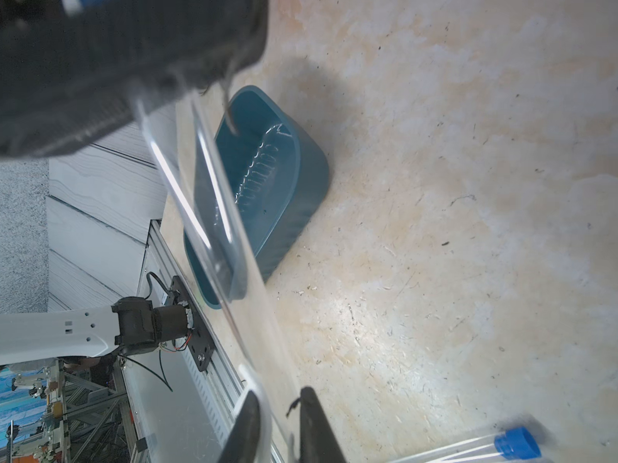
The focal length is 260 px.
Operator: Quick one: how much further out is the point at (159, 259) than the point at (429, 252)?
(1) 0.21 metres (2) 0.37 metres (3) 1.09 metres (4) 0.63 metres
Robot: 2
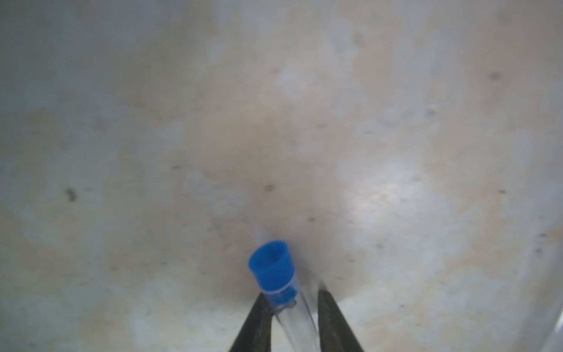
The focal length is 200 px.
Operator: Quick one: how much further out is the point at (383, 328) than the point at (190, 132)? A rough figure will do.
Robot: 0.03 metres.
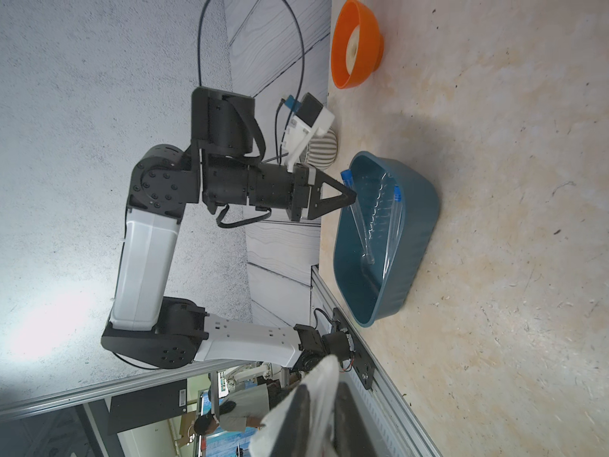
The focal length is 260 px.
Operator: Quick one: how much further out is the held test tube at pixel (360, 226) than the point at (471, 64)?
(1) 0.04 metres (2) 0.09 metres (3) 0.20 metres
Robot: 3
